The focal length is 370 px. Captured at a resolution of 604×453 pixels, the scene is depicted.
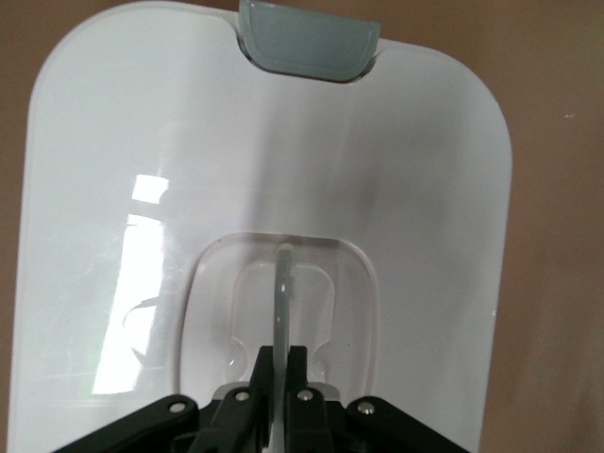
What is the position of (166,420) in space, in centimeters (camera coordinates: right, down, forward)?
(-3.9, 5.4, 10.3)

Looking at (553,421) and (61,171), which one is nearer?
(61,171)

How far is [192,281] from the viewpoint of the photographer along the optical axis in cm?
21.7

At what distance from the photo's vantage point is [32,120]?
0.186m

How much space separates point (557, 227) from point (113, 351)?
0.455 m

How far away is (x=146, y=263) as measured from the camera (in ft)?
0.697

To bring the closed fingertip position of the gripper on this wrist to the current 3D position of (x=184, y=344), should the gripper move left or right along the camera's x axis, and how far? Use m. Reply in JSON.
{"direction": "left", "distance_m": 0.061}

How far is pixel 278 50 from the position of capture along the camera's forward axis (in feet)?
0.661

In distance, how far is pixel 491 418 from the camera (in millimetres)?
419

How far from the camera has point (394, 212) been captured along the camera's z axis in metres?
0.233

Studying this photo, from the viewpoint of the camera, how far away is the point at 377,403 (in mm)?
110

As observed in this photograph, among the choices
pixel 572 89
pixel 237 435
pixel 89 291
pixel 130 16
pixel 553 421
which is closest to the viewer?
pixel 237 435

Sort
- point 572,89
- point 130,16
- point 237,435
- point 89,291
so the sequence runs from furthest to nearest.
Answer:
point 572,89
point 89,291
point 130,16
point 237,435

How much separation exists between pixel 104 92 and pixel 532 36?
1.373 feet

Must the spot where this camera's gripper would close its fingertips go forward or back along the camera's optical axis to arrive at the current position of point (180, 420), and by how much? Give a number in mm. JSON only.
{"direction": "back", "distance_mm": 59}

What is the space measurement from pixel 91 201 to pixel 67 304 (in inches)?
2.31

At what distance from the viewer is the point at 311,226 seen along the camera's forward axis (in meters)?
0.228

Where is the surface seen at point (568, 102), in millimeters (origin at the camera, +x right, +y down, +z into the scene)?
(292, -142, 402)

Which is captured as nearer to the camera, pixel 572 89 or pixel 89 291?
pixel 89 291

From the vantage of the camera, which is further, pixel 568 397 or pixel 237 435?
pixel 568 397

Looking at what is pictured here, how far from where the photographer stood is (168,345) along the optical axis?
0.704ft

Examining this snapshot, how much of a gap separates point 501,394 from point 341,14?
17.50 inches

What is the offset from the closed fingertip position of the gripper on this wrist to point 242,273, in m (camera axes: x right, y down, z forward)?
(-0.027, -0.037, 0.054)

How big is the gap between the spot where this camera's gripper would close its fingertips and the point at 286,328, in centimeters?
1.8

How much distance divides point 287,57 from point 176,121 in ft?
0.235

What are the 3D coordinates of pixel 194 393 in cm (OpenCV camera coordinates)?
(-6.4, 9.5, 21.2)

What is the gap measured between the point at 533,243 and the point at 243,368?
1.181ft
